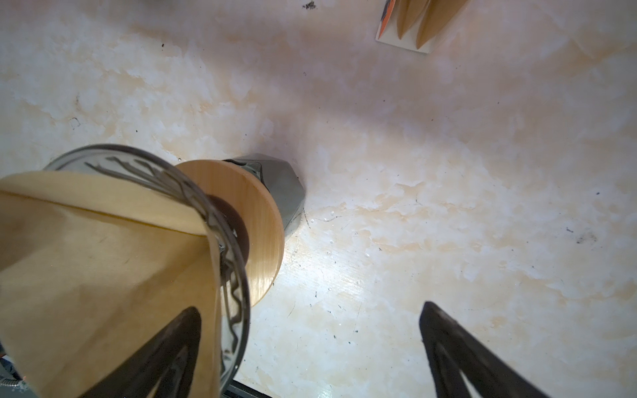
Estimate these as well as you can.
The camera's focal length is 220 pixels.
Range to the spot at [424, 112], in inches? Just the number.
8.5
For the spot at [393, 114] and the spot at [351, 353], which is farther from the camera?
spot at [351, 353]
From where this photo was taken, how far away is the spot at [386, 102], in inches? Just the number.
8.6
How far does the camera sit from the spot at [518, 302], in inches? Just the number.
8.8
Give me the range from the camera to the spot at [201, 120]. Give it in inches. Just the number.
9.8
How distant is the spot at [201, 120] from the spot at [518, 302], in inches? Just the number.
14.8
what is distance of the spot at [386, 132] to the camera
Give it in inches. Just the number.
8.8
